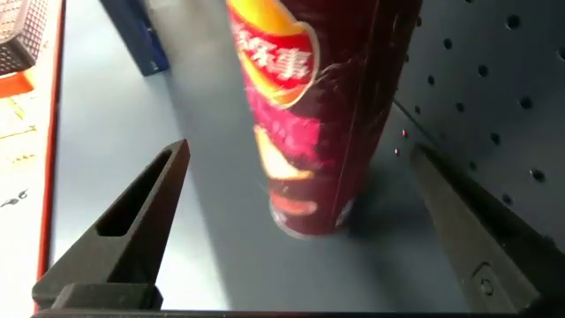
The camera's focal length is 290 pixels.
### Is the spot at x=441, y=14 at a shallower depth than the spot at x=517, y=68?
No

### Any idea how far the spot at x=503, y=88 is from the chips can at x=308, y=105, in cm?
9.7

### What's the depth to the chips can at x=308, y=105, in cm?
12.2

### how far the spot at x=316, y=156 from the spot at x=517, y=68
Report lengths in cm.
9.8

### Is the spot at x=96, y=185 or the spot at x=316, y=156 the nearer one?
spot at x=316, y=156

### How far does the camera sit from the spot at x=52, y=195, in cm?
26.9

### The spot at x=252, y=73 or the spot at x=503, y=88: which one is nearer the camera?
spot at x=252, y=73

